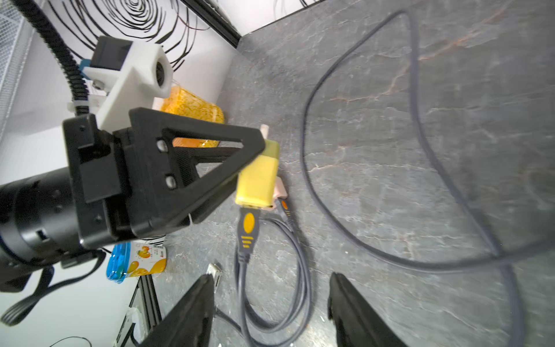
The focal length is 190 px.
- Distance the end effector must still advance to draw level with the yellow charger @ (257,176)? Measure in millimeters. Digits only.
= 59
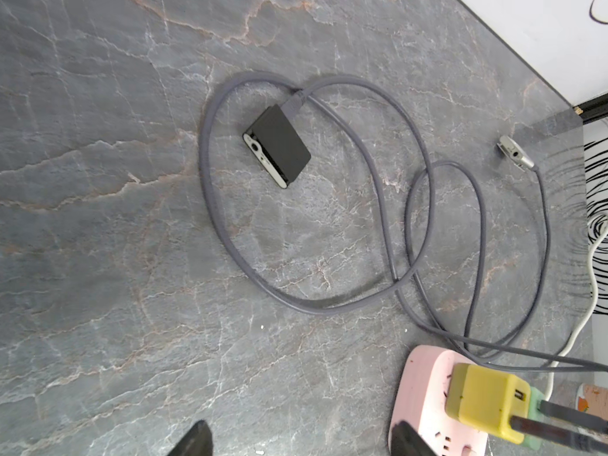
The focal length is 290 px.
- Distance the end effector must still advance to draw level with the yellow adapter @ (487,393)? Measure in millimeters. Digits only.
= 84
